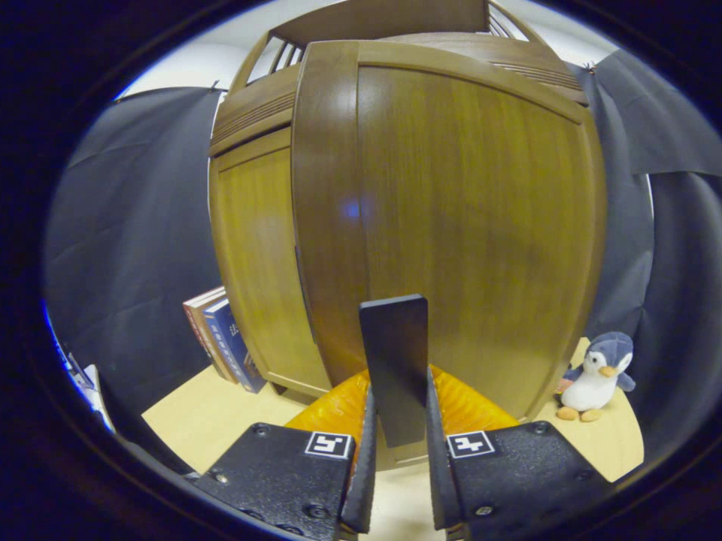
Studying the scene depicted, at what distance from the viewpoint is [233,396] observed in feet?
1.616

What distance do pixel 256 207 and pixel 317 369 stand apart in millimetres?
300

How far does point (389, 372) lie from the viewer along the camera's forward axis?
0.107m

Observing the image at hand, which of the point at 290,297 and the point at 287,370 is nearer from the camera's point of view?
the point at 290,297

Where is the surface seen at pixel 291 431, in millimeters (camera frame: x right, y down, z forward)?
(-31, 70, 71)

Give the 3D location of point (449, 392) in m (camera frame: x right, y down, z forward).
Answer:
(0.043, 0.072, 0.103)

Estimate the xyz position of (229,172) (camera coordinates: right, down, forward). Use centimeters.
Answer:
(-21.0, -17.0, 30.5)

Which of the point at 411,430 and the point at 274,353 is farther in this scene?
the point at 274,353

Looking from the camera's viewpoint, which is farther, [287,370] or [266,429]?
[287,370]

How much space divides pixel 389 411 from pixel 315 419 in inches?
1.83

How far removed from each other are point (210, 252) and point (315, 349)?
750mm

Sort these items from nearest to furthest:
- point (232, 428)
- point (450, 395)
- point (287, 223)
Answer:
point (450, 395)
point (287, 223)
point (232, 428)

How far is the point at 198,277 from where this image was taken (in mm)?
813

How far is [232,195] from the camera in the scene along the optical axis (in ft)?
1.043

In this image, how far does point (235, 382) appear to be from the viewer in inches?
21.14

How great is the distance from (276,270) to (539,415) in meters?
0.602

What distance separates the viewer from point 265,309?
0.365 metres

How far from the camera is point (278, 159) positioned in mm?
269

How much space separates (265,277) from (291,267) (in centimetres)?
5.8

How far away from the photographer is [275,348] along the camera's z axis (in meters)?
0.395

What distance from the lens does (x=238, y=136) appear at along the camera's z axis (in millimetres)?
276

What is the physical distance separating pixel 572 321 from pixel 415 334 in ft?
0.713

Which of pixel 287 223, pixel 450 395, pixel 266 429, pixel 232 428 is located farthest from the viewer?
pixel 232 428
